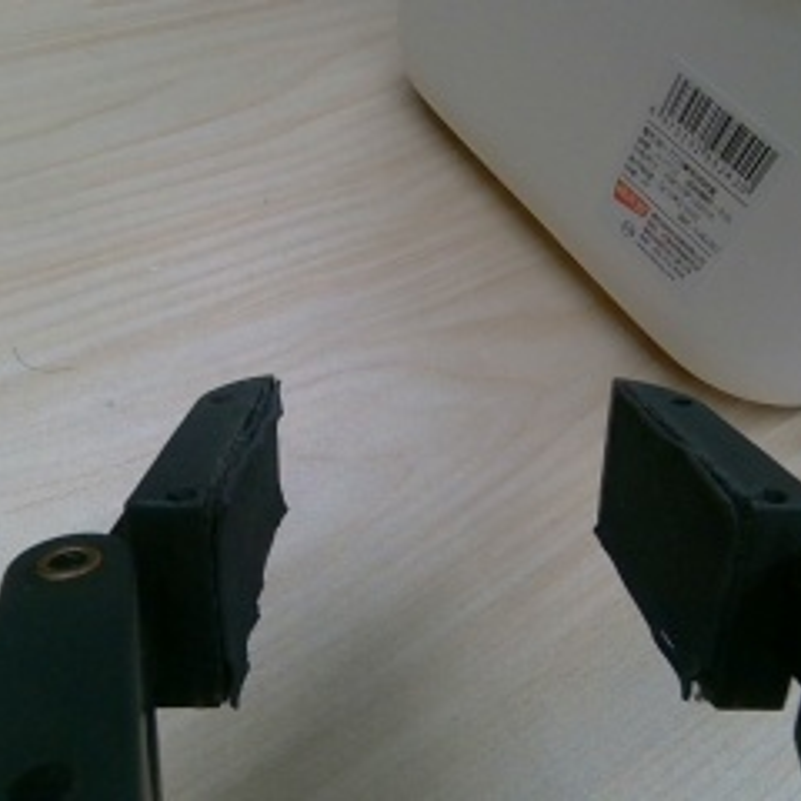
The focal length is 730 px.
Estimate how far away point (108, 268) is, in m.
0.175
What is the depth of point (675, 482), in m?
0.083
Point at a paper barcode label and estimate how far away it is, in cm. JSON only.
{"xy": [699, 161], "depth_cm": 13.5}
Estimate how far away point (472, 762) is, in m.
0.123
